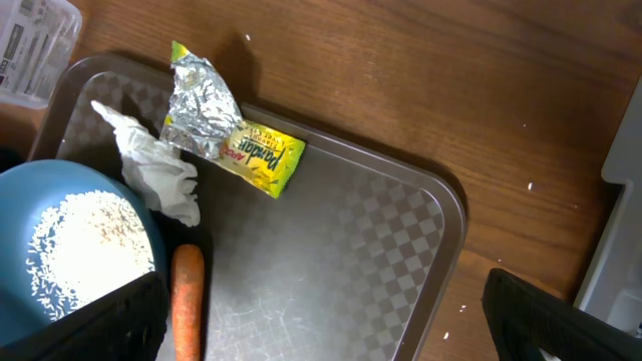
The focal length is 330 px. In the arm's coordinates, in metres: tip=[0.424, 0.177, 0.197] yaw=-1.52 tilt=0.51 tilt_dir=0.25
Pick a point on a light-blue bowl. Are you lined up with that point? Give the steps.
Light-blue bowl: pixel (36, 184)
Going straight down, the gripper lands at: (343, 234)
Gap right in the image ≈ -0.284 m
Gap up in the image ≈ 0.043 m
Image right, in the arm's axes = (cos(yaw), sin(yaw)) = (cos(-1.52), sin(-1.52)) = (0.051, -0.999)
Image up, in the arm's axes = (-sin(yaw), cos(yaw)) = (0.999, 0.051)
Move = gap right · image right + gap up · image up = -0.284 · (0.051, -0.999) + 0.043 · (0.999, 0.051) = (0.028, 0.286) m
Target = tip + move = (0.424, 0.177) + (0.028, 0.286) = (0.452, 0.463) m
Length of the move = √(0.028² + 0.286²) = 0.287 m
Lined up (within 0.02 m)? 0.287 ≥ 0.02, so no
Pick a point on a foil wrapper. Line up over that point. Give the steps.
Foil wrapper: pixel (204, 118)
Going straight down, the gripper lands at: (343, 234)
Gap right in the image ≈ -0.123 m
Gap up in the image ≈ 0.102 m
Image right, in the arm's axes = (cos(yaw), sin(yaw)) = (cos(-1.52), sin(-1.52)) = (0.051, -0.999)
Image up, in the arm's axes = (-sin(yaw), cos(yaw)) = (0.999, 0.051)
Move = gap right · image right + gap up · image up = -0.123 · (0.051, -0.999) + 0.102 · (0.999, 0.051) = (0.096, 0.128) m
Target = tip + move = (0.424, 0.177) + (0.096, 0.128) = (0.520, 0.305) m
Length of the move = √(0.096² + 0.128²) = 0.160 m
Lined up before moving (within 0.02 m)? 0.160 ≥ 0.02, so no
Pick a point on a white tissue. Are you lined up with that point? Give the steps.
White tissue: pixel (156, 173)
Going straight down, the gripper lands at: (343, 234)
Gap right in the image ≈ -0.165 m
Gap up in the image ≈ 0.052 m
Image right, in the arm's axes = (cos(yaw), sin(yaw)) = (cos(-1.52), sin(-1.52)) = (0.051, -0.999)
Image up, in the arm's axes = (-sin(yaw), cos(yaw)) = (0.999, 0.051)
Move = gap right · image right + gap up · image up = -0.165 · (0.051, -0.999) + 0.052 · (0.999, 0.051) = (0.044, 0.167) m
Target = tip + move = (0.424, 0.177) + (0.044, 0.167) = (0.468, 0.344) m
Length of the move = √(0.044² + 0.167²) = 0.173 m
Lined up (within 0.02 m)? 0.173 ≥ 0.02, so no
